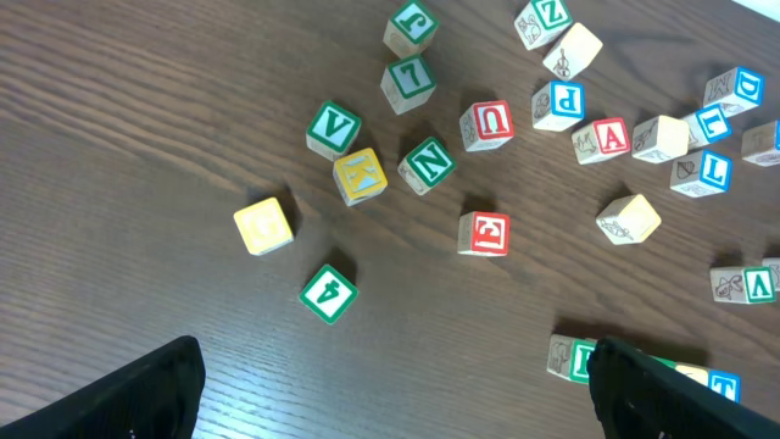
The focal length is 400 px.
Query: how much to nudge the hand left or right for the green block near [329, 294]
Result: Close to 4.2 centimetres left.
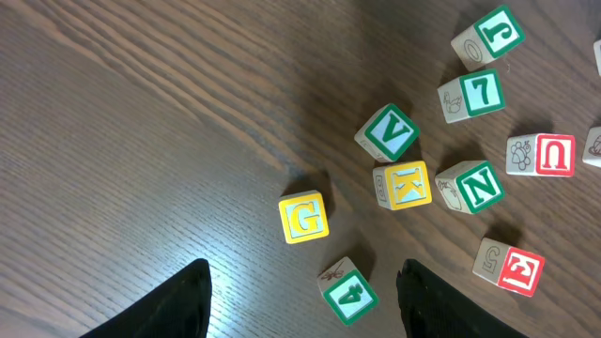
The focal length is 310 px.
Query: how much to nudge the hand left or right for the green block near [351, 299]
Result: Close to 3.4 centimetres right.
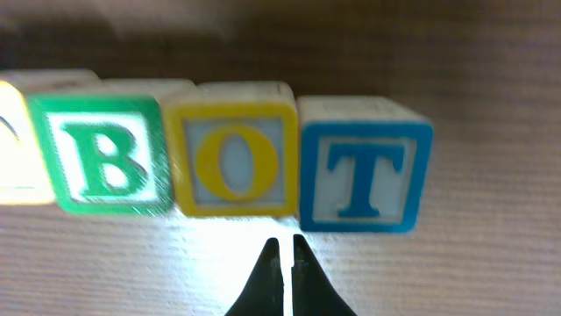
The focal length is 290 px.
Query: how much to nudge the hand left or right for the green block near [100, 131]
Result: Close to 4.0 centimetres left.
